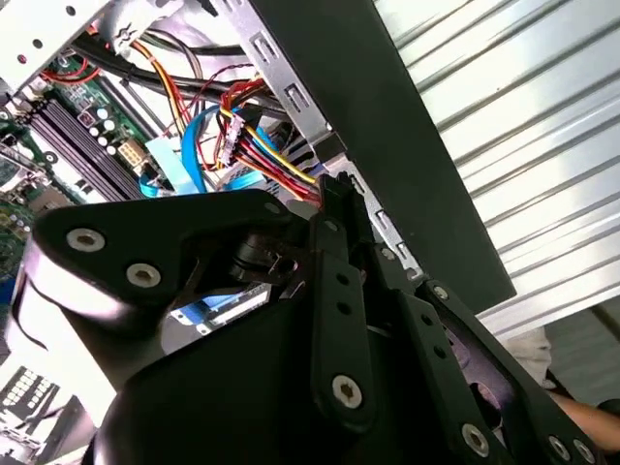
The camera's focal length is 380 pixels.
Which is nearer in depth, point (102,175) or point (282,258)?
I'd say point (282,258).
What's the distance to point (381,113) from the camera position?
The depth is 15.7 cm.
Estimate the distance that separates point (381,113) and point (282,258).
Approximately 8.0 cm.
Depth reading at point (138,240)?
Somewhere near 7.8 cm.
